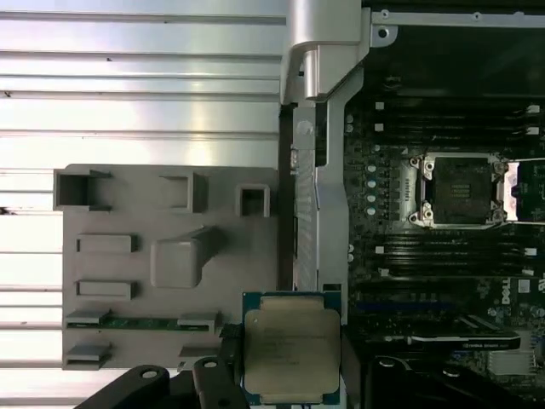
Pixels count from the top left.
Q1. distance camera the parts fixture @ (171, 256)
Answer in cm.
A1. around 20.2 cm

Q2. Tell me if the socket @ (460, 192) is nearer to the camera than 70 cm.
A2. yes

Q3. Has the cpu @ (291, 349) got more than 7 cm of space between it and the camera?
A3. yes

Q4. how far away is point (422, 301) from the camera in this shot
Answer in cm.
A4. around 33.5 cm

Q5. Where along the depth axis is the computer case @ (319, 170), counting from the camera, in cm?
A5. around 19.4 cm

